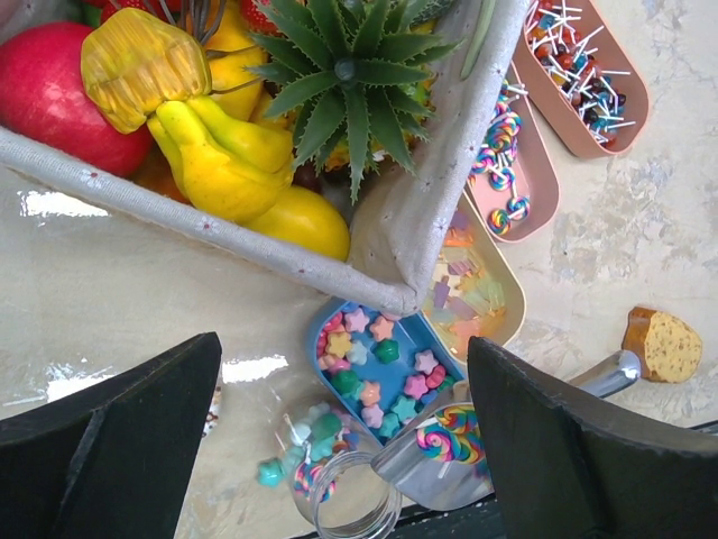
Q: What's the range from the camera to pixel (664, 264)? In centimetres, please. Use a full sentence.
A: The image puts pixel (664, 264) at a depth of 56.5 cm.
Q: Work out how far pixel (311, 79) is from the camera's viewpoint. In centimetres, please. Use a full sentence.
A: From the look of it, pixel (311, 79) is 18.8 cm from the camera.
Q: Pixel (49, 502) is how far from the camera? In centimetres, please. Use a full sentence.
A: Pixel (49, 502) is at a depth of 6.7 cm.
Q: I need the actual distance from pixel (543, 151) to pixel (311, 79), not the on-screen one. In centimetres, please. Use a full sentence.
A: The segment joining pixel (543, 151) and pixel (311, 79) has a length of 32.9 cm.
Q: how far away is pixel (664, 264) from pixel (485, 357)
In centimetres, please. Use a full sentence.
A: A string stretched from pixel (485, 357) to pixel (664, 264) would measure 56.4 cm.
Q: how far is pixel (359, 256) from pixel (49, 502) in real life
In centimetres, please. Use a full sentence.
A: From pixel (49, 502) to pixel (359, 256) it is 25.7 cm.
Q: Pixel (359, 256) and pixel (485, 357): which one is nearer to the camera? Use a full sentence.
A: Between pixel (359, 256) and pixel (485, 357), the one more in the foreground is pixel (485, 357).
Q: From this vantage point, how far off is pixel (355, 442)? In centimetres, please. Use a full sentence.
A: Pixel (355, 442) has a depth from the camera of 33.0 cm.
